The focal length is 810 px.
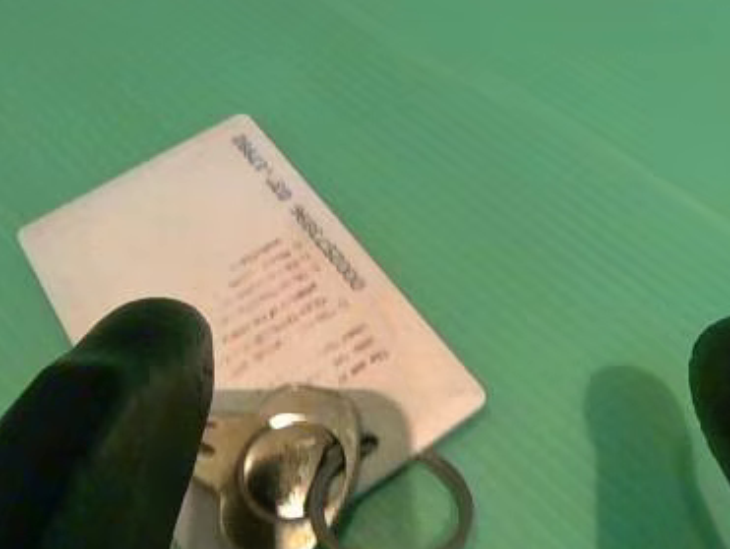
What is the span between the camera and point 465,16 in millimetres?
184

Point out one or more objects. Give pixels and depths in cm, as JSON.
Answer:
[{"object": "keys", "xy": [304, 477], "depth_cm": 11.9}, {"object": "white card", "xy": [246, 302], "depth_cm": 14.1}]

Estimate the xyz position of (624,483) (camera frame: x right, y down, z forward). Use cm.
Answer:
(4.0, 3.2, 12.2)

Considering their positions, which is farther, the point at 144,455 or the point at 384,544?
the point at 384,544

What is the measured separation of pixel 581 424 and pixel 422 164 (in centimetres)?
6.1

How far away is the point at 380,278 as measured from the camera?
14.2 cm

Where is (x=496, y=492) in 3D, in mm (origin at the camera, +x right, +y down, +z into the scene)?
(20, 34, 122)

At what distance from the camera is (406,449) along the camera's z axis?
124mm

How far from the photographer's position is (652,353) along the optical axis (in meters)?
0.13

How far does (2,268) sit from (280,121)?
2.39 inches

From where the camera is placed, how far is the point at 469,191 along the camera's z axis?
0.509 ft

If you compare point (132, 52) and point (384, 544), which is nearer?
point (384, 544)

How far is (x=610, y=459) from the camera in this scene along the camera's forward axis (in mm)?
124

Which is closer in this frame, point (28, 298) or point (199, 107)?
point (28, 298)

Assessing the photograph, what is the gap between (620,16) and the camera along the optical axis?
18.1 centimetres

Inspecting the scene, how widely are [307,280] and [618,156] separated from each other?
68mm

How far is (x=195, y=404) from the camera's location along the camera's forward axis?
3.89 inches
